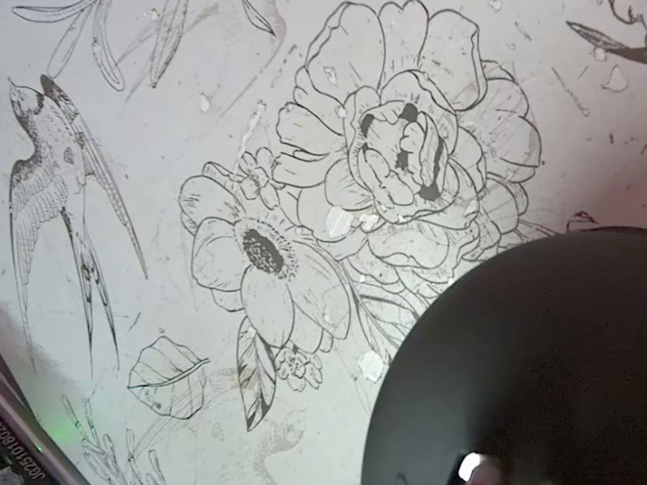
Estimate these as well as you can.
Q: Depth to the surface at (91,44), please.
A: 30.3 cm.
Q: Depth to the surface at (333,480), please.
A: 27.8 cm.
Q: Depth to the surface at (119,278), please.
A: 32.8 cm.
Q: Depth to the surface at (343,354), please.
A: 25.9 cm.
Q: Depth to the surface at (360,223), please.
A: 24.0 cm.
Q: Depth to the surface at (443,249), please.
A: 22.2 cm.
